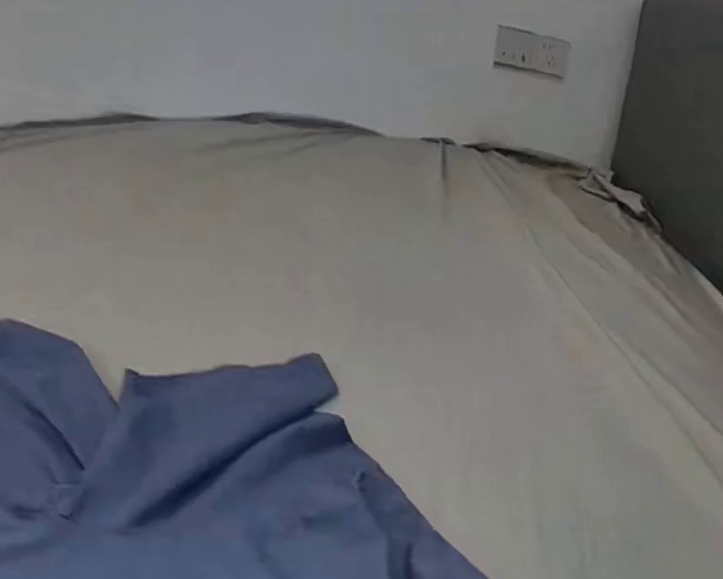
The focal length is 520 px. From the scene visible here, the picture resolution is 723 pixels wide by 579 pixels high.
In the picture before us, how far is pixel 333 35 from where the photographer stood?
3.769 ft

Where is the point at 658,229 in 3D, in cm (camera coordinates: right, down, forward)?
(62.2, -15.5, 101.0)

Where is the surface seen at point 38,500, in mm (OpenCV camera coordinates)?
(-216, 137, 283)

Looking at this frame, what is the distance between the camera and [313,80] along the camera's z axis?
120.1 cm

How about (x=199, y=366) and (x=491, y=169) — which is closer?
(x=199, y=366)

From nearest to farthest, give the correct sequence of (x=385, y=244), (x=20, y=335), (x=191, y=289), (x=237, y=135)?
(x=20, y=335) → (x=191, y=289) → (x=385, y=244) → (x=237, y=135)

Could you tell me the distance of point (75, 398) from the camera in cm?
37.2

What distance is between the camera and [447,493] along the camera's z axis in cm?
35.5

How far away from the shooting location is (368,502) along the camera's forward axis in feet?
1.098

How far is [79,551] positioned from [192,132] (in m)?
1.006

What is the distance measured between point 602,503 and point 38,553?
1.362ft

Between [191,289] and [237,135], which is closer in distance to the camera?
[191,289]

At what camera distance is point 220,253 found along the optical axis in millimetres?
614

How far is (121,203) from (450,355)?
1.728 ft

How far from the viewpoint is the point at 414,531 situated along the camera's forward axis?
0.321 meters

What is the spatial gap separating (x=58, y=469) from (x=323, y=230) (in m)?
0.469

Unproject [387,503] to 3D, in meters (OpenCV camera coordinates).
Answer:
(0.022, 0.143, 0.337)

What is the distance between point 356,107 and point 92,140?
2.007 feet

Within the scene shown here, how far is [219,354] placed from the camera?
1.473 ft

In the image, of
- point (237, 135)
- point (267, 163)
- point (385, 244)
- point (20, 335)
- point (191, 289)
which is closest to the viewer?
point (20, 335)

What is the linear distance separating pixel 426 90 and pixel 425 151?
0.193 m

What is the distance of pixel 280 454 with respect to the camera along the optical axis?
1.149 feet

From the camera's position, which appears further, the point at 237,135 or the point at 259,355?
the point at 237,135
